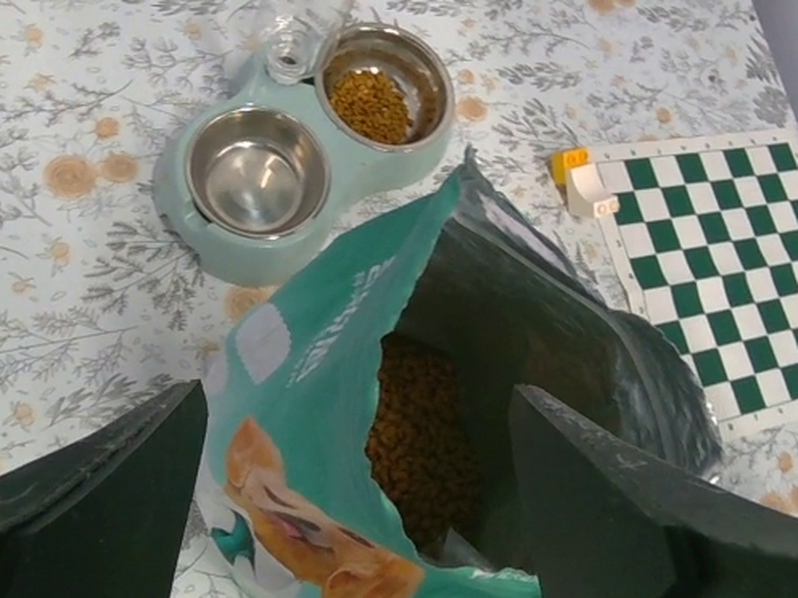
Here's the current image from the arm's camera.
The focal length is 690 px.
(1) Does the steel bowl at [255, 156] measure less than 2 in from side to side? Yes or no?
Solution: no
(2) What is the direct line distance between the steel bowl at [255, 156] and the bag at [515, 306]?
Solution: I get 15.1 in.
